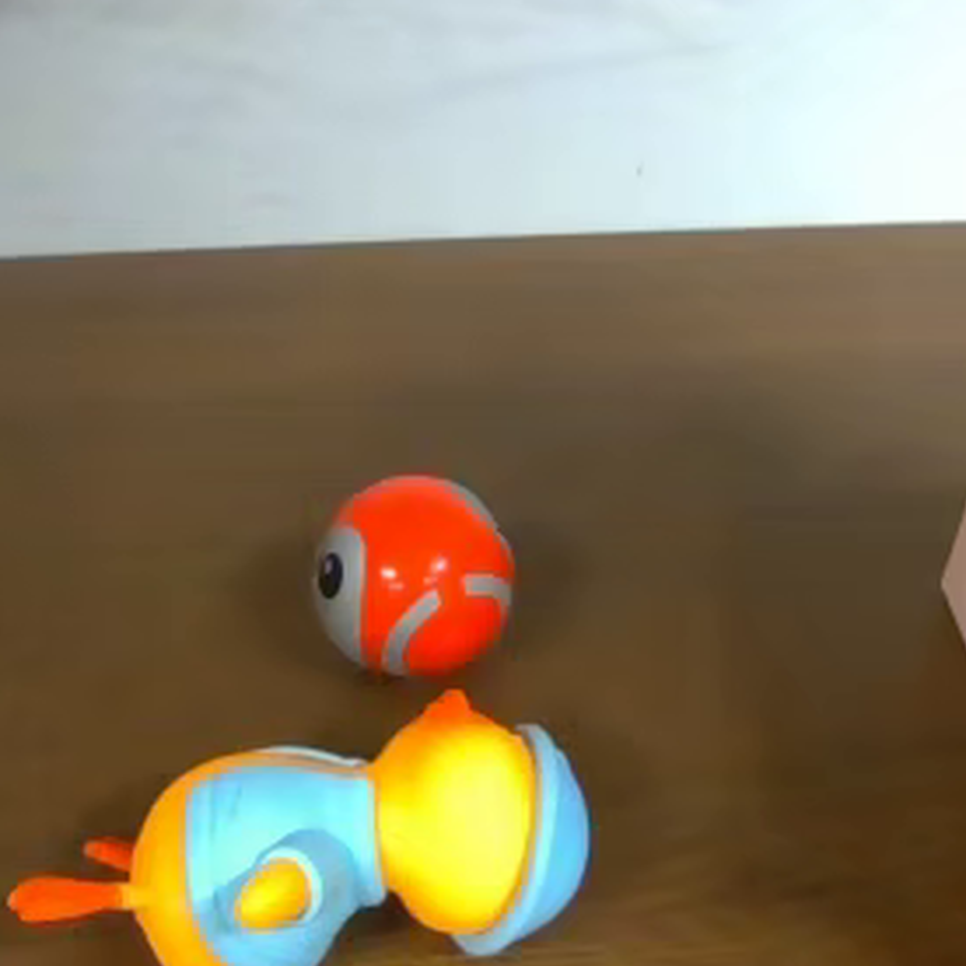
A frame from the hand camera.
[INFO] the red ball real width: 6 cm
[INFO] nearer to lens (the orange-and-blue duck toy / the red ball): The orange-and-blue duck toy
